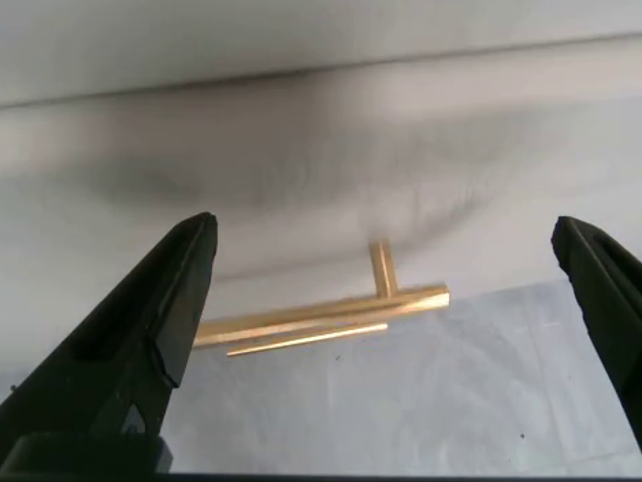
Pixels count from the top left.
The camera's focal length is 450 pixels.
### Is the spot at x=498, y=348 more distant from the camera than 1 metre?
no

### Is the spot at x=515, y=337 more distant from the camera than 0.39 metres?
yes

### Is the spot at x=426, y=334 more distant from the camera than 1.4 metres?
no

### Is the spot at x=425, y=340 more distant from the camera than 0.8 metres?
no

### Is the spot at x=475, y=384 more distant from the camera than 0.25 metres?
yes

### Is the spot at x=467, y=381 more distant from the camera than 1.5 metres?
no

